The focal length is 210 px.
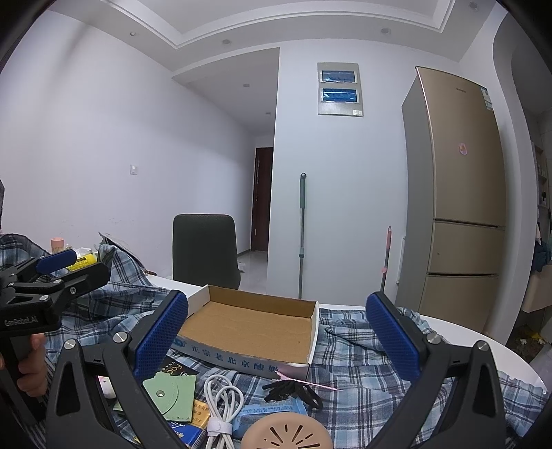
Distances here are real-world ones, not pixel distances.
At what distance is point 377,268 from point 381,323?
1.405m

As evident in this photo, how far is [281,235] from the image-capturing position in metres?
1.497

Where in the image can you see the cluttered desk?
[465,330]

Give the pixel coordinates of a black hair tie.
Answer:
(296, 390)

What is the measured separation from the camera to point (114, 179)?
4.556ft

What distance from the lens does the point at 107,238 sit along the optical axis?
1.781ft

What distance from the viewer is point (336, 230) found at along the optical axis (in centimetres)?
138.4

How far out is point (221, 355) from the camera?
0.240 metres

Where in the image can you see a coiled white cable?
[224, 397]

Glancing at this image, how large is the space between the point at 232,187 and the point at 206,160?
2.849ft

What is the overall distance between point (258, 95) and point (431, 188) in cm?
251.3

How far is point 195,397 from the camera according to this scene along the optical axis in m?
0.178

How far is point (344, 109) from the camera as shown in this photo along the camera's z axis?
4.215 ft

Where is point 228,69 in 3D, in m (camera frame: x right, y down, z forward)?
(-0.493, -1.718, 1.738)

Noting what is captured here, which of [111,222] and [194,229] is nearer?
[194,229]

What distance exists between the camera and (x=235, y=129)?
11.043 feet

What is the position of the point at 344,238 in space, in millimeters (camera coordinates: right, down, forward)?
(469, 54, 1371)

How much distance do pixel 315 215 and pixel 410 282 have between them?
2.509ft

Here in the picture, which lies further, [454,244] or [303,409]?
[454,244]

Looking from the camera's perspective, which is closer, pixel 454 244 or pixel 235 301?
pixel 235 301

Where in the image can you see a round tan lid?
(286, 433)

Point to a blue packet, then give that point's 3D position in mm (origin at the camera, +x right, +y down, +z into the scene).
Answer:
(267, 410), at (-7, 178, 154)
